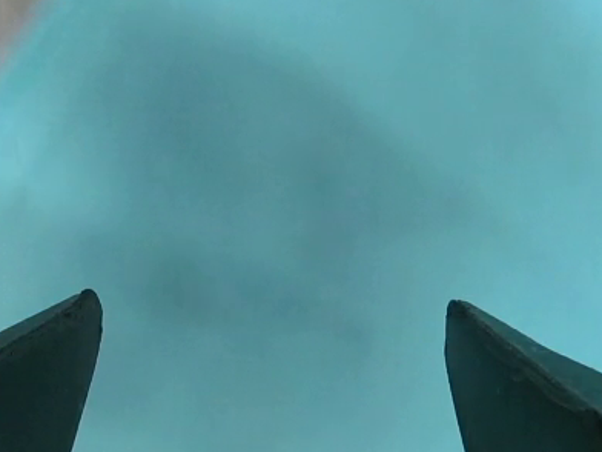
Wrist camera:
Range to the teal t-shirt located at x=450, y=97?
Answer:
I'd estimate 21.4 cm.
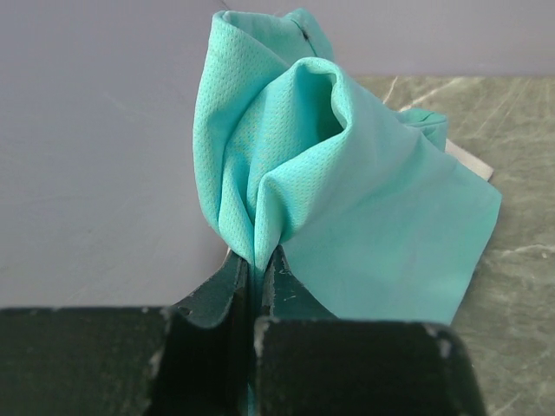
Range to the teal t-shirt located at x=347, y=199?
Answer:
I'd estimate 15.0 cm.
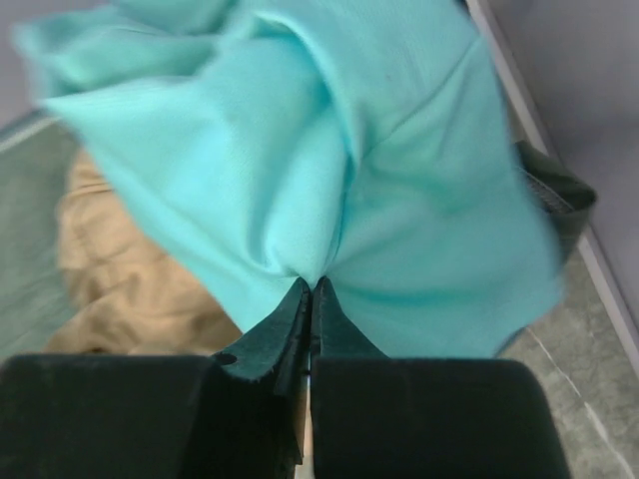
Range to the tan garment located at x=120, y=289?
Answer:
I'd estimate 29.2 cm.
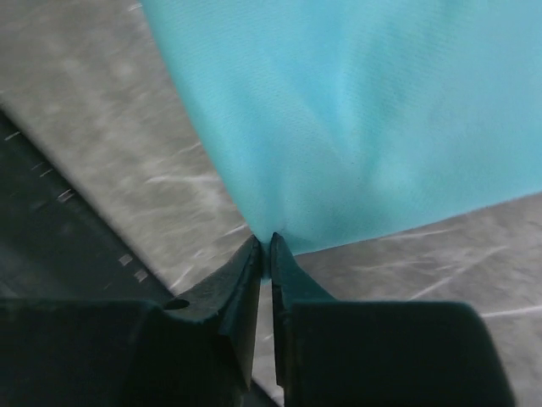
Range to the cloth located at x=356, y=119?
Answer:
I'd estimate 13.0 cm.
